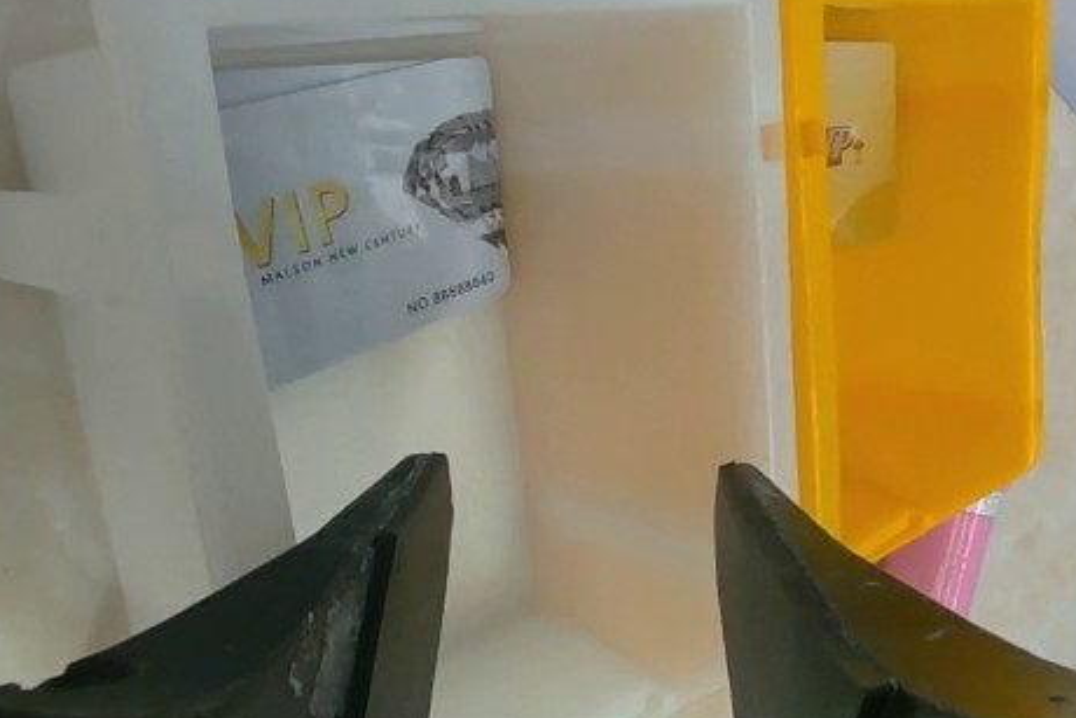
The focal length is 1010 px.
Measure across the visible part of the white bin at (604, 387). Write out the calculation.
True size ≈ 13.4 cm
Edge pixels: (83, 405), (791, 405)
Size in the image = 791 - 83 = 708 px
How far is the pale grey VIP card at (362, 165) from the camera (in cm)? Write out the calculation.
True size ≈ 5.7 cm
Edge pixels: (350, 67), (385, 343)
Size in the image = sqrt((385 - 350)^2 + (343 - 67)^2) = 278 px
Depth = focal length * true size / size in the image = 1010 * 5.7 / 278 = 20.7 cm
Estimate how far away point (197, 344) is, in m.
0.118
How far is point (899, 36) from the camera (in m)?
0.272
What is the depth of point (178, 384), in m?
0.118
